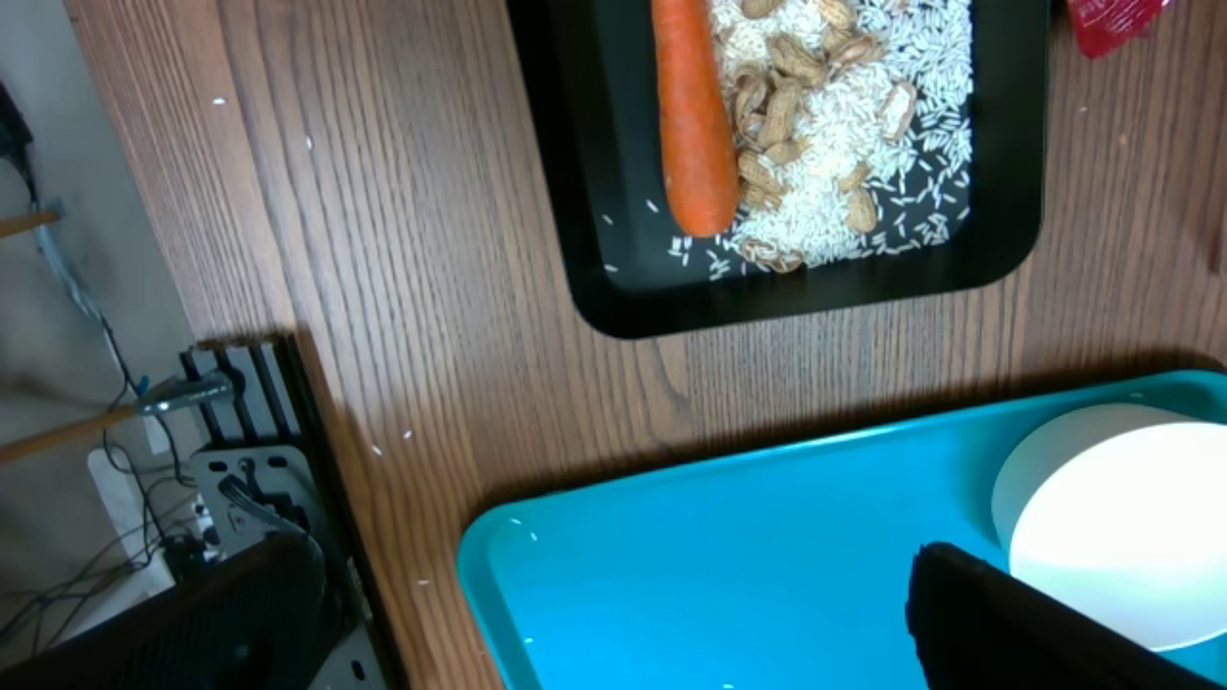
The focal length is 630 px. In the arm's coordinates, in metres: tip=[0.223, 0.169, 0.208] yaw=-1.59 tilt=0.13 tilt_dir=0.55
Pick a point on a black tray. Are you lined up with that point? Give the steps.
Black tray: at (581, 37)
Spot straight below the gripper: (646, 265)
Error right in the picture: about -0.030 m
Error up in the picture: about 0.098 m
Picture right, in the arm's axes = (cos(yaw), sin(yaw)) = (cos(-1.59), sin(-1.59)) = (-0.019, -1.000)
Picture up, in the arm's axes = (-sin(yaw), cos(yaw)) = (1.000, -0.019)
Move = error right * picture right + error up * picture up = -0.030 * (-0.019, -1.000) + 0.098 * (1.000, -0.019) = (0.099, 0.028) m
Goal = tip + move = (0.223, 0.169) + (0.099, 0.028) = (0.322, 0.197) m
Distance to move = sqrt(0.099^2 + 0.028^2) = 0.103 m
Lined up (within 0.02 m)? 0.103 >= 0.02, so no
